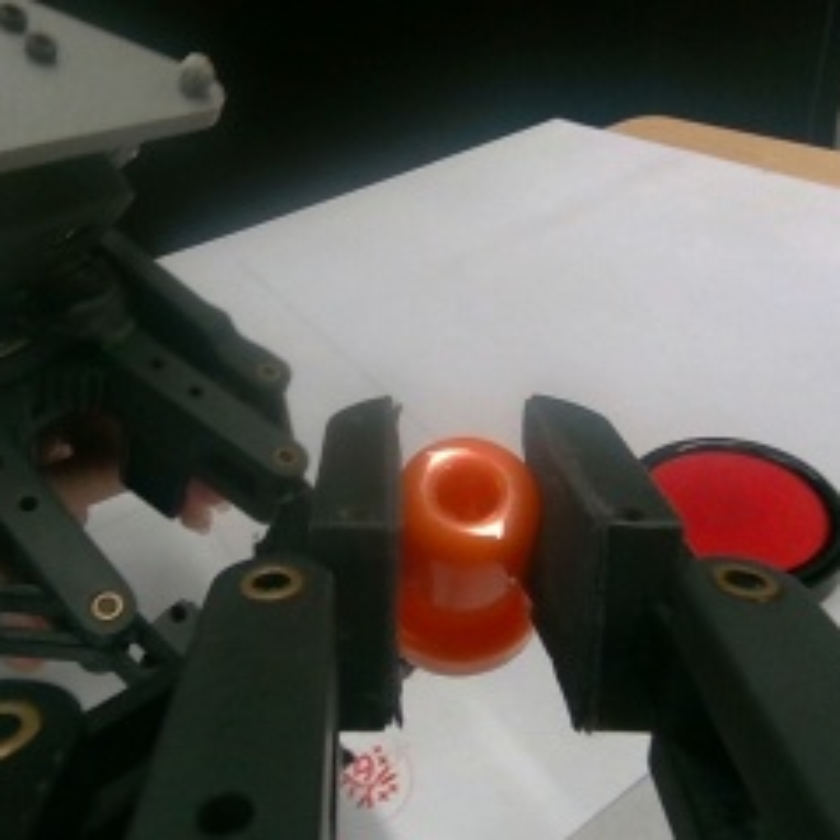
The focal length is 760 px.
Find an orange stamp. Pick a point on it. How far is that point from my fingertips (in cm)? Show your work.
Where the fingertips would meet: pixel (454, 463), depth ≈ 11.2 cm
Orange stamp: pixel (460, 547), depth ≈ 8.9 cm
Forward = object depth - fingertip depth = 8.9 - 11.2 = -2.3 cm
Right of the fingertips ≈ -0.1 cm
Down from the fingertips ≈ 0.9 cm
Distance = √(forward² + right² + down²) = √((-2.3)² + (-0.1)² + 0.9²) = 2.5 cm
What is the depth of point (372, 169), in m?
0.667
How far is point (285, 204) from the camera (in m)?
0.599
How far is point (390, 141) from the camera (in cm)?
68.2
